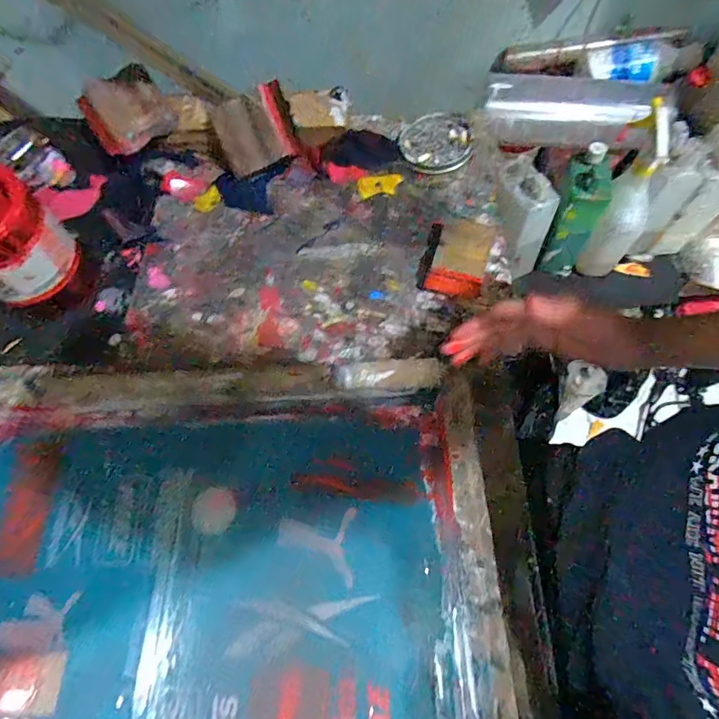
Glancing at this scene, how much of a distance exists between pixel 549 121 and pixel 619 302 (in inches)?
14.40

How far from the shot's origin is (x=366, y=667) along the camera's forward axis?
0.37 meters

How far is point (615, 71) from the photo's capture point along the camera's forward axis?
0.79 meters

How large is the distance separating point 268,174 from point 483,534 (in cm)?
49.7

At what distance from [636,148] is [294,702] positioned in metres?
0.87

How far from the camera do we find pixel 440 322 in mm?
497

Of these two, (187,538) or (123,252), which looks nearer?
(187,538)

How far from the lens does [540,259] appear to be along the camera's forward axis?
0.79 meters

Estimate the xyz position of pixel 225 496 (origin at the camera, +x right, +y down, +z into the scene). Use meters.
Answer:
(-0.129, 0.132, 0.426)

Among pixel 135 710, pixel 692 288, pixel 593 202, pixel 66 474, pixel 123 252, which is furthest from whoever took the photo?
pixel 692 288

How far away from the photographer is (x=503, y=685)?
32.8 cm

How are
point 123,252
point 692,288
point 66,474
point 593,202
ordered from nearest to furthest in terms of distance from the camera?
point 66,474, point 123,252, point 593,202, point 692,288

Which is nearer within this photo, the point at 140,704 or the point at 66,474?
the point at 140,704

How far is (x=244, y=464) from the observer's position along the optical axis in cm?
43.5

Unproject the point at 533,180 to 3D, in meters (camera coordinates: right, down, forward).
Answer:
(0.265, -0.271, 0.669)

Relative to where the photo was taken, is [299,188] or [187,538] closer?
[187,538]

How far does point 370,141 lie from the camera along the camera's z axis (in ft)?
1.95

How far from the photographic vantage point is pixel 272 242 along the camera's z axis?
552 mm

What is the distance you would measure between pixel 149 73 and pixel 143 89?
0.02 m

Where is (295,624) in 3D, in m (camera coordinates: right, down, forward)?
(-0.056, 0.231, 0.383)

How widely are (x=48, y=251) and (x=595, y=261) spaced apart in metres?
0.82

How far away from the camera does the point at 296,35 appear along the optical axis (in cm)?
89.6

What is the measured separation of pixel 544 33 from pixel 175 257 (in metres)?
0.85
